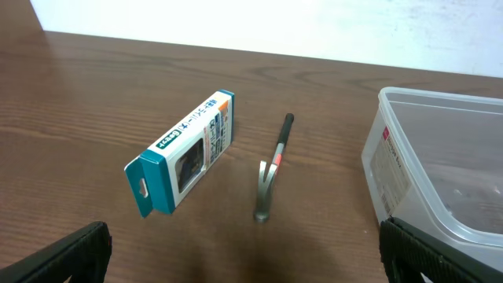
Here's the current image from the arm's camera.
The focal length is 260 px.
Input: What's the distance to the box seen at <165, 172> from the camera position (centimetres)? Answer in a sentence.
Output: The box seen at <165, 172> has a depth from the camera of 22.6 cm.
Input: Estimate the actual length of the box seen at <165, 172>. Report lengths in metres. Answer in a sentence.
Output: At full length, the box seen at <165, 172> measures close to 0.146 m.
